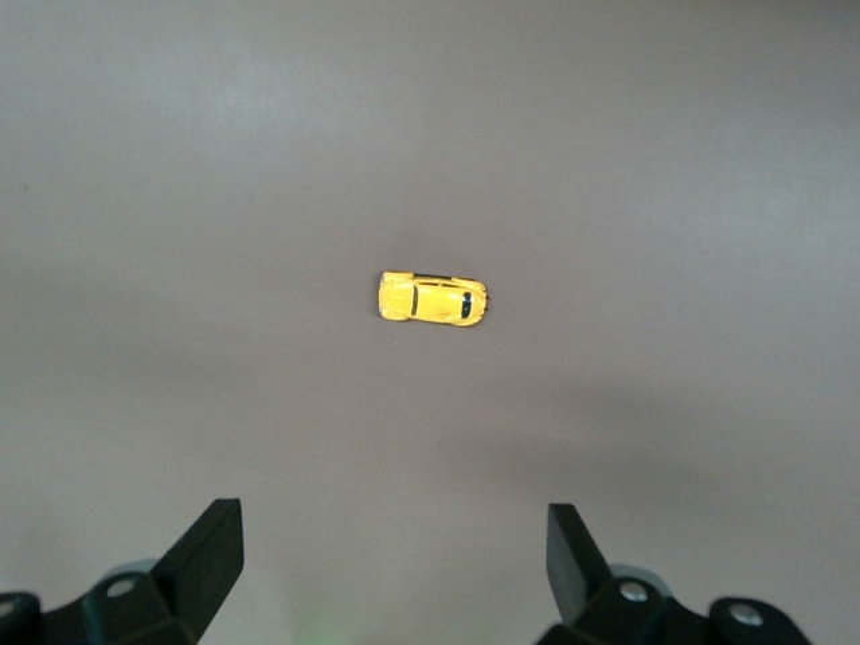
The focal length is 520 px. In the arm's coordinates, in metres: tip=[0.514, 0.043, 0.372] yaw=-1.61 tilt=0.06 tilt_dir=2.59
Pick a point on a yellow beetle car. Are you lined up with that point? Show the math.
Yellow beetle car: at (410, 296)
Where the gripper would land: (430, 320)
Gap right in the picture: about -0.017 m
Gap up in the picture: about 0.028 m
Picture right, in the arm's axes = (cos(yaw), sin(yaw)) = (cos(-1.61), sin(-1.61)) = (-0.039, -0.999)
Picture up, in the arm's axes = (-sin(yaw), cos(yaw)) = (0.999, -0.039)
Move = gap right * picture right + gap up * picture up = -0.017 * (-0.039, -0.999) + 0.028 * (0.999, -0.039) = (0.029, 0.016) m
Target = tip + move = (0.514, 0.043) + (0.029, 0.016) = (0.543, 0.059) m
Distance to move = sqrt(0.029^2 + 0.016^2) = 0.033 m
Lined up (within 0.02 m)? 0.033 >= 0.02, so no
